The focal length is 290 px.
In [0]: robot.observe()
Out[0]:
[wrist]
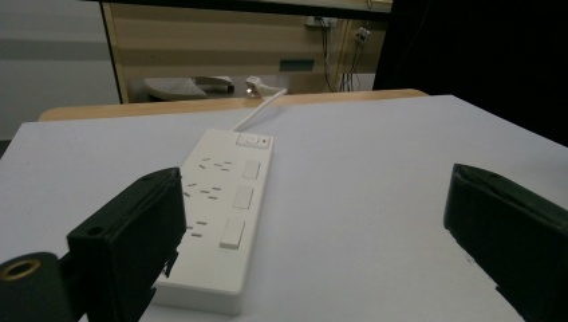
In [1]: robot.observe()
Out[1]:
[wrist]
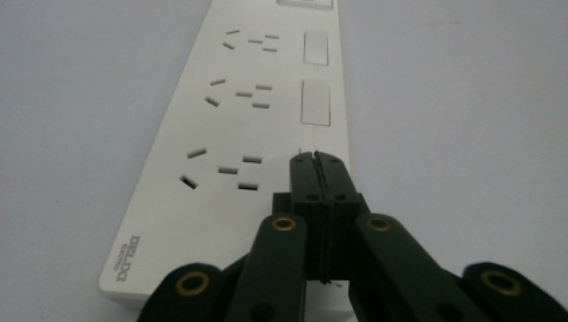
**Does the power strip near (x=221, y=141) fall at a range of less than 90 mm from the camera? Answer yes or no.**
No.

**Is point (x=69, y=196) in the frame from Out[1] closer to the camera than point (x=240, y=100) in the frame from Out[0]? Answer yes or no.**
Yes.

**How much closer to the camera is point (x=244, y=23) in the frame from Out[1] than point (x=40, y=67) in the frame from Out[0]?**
983 mm.

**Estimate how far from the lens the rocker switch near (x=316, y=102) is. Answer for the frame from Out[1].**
About 145 mm.

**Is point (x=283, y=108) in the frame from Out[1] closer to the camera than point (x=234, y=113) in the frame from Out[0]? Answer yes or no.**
Yes.

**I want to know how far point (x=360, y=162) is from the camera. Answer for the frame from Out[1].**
About 157 mm.

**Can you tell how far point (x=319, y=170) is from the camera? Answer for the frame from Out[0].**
About 358 mm.

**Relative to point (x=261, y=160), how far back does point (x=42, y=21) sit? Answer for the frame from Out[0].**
About 774 mm.

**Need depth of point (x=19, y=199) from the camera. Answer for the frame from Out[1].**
About 130 mm.

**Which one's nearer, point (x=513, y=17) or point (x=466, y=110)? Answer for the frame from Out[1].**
Point (x=466, y=110).

